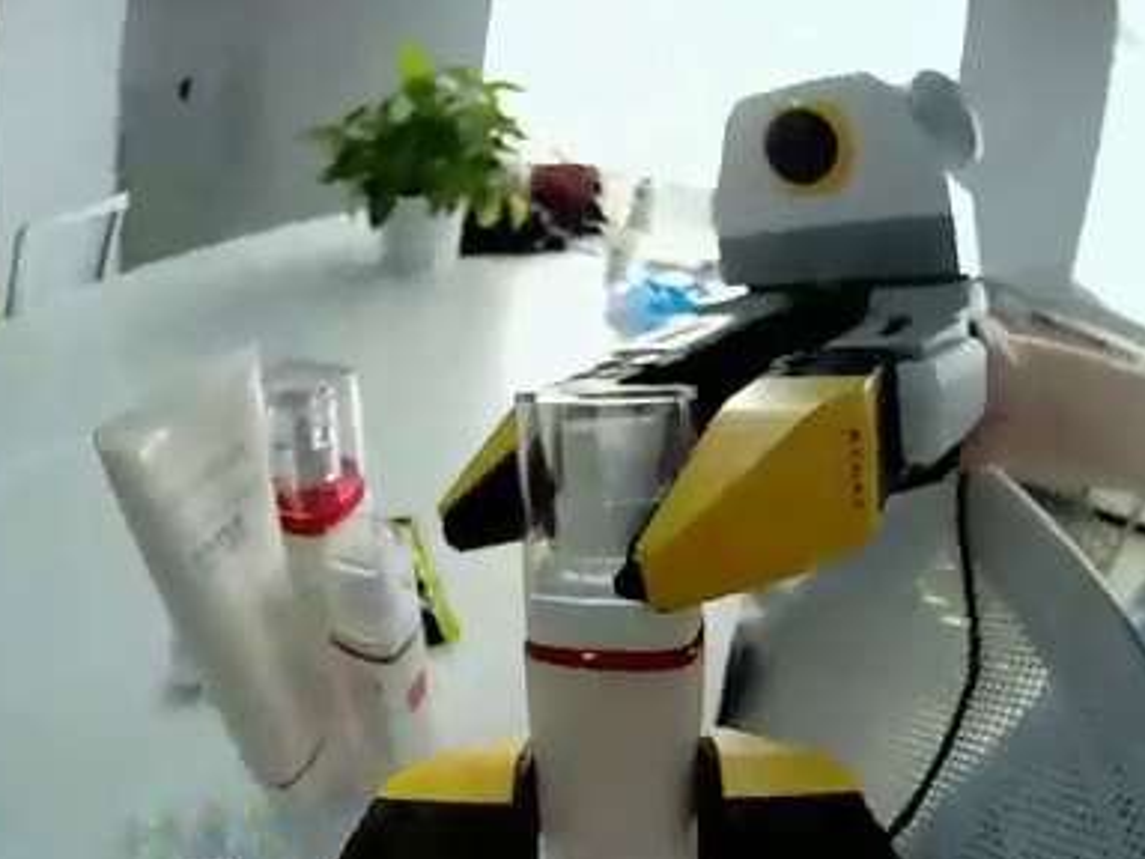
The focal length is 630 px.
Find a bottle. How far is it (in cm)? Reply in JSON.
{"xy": [612, 666], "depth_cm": 8.9}
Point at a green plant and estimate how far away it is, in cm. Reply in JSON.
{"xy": [442, 138], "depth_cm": 86.8}
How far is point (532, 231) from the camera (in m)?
1.174
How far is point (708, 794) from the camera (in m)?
0.090
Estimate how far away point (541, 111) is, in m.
2.045
